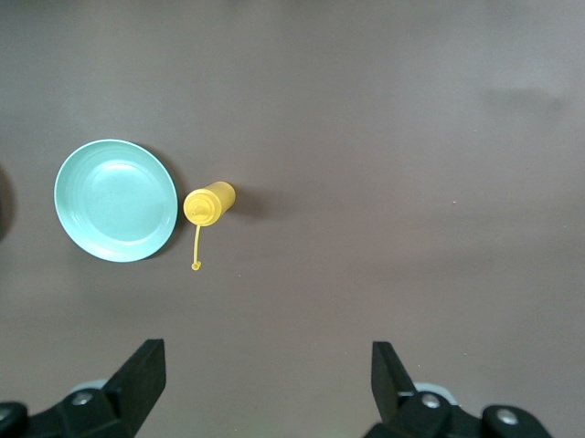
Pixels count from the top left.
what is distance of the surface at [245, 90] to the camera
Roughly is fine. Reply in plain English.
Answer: The surface at [245, 90] sits 55cm from the camera.
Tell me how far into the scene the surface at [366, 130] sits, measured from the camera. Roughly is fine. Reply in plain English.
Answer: The depth of the surface at [366, 130] is 56cm.
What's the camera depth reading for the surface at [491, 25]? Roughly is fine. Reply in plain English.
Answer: The distance from the camera to the surface at [491, 25] is 53cm.
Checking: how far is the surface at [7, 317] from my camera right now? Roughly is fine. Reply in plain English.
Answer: The camera sees the surface at [7, 317] at a depth of 63cm.
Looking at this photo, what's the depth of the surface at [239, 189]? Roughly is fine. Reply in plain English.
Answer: The camera is separated from the surface at [239, 189] by 58cm.
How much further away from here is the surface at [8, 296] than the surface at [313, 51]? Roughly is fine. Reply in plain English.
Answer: Seen from the camera, the surface at [8, 296] lies further off than the surface at [313, 51] by about 9cm.
